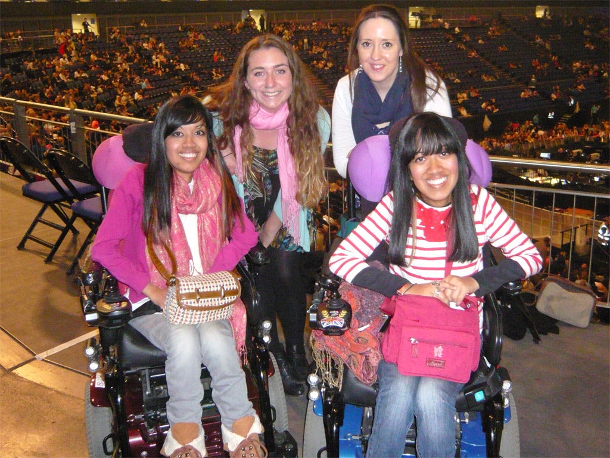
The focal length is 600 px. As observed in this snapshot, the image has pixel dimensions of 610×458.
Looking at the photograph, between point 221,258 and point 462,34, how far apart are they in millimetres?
27812

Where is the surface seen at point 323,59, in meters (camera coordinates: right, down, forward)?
(0.72, -6.50, 23.17)

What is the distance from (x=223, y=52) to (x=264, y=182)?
21.2m

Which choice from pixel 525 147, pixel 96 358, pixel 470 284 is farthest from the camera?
pixel 525 147

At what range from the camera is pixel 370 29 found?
2424 millimetres

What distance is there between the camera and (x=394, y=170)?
2.10 meters

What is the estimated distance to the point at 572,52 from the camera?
92.4 feet

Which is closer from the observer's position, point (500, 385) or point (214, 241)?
point (500, 385)

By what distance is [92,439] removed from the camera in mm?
2334

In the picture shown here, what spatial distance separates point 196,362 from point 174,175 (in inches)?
28.6

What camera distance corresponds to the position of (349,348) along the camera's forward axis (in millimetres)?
2029

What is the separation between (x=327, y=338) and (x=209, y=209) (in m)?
0.71

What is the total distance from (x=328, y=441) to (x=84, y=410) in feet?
3.99

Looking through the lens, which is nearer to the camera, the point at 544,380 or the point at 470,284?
the point at 470,284

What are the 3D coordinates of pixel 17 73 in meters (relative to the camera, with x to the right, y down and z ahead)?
(-8.02, -4.33, 16.86)

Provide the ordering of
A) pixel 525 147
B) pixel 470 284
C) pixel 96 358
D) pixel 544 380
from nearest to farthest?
1. pixel 470 284
2. pixel 96 358
3. pixel 544 380
4. pixel 525 147

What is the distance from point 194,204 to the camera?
7.68 ft

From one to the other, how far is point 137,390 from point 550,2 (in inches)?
1427

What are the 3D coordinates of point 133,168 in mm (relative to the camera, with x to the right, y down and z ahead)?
(-659, -233, 2324)

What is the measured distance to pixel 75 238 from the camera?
5.09m

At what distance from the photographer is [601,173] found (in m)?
3.58

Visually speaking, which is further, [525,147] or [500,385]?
[525,147]

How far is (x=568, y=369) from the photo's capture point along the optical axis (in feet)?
10.0
